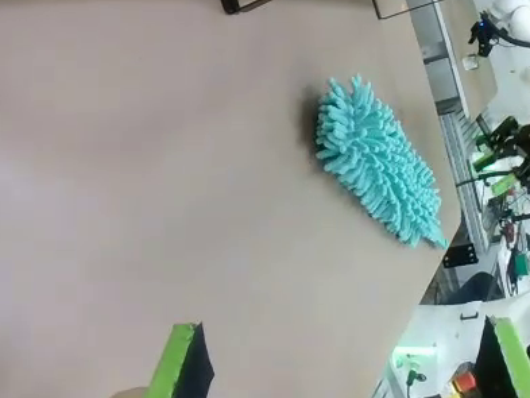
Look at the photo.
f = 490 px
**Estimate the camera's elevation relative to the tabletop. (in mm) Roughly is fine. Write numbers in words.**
Two hundred forty-five millimetres

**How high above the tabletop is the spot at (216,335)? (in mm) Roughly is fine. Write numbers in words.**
Zero millimetres

